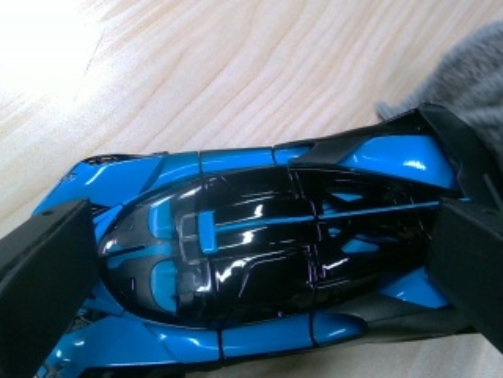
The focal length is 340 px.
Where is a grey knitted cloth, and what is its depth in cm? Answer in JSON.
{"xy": [495, 79], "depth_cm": 11.3}
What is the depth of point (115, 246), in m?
0.096
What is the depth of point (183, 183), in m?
0.104
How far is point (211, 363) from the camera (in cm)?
8.4
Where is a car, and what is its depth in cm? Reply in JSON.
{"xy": [263, 241], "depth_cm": 8.7}
